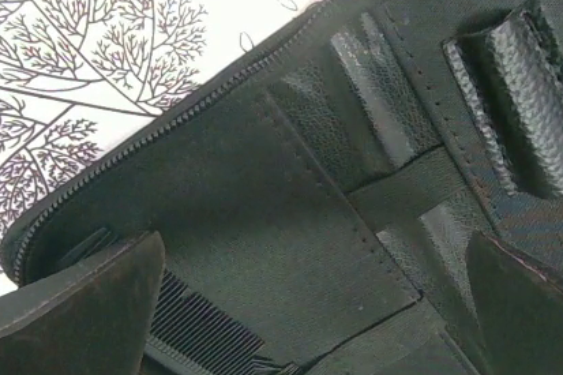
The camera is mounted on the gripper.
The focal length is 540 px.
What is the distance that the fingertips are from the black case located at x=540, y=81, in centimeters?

~7.2 centimetres.

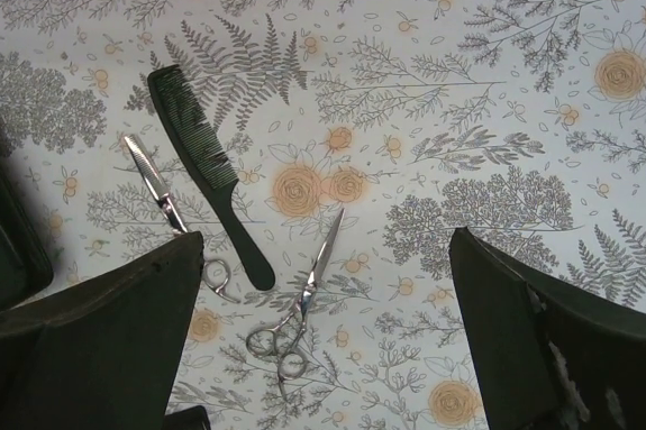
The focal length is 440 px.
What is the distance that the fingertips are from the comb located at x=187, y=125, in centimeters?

~26.2 centimetres.

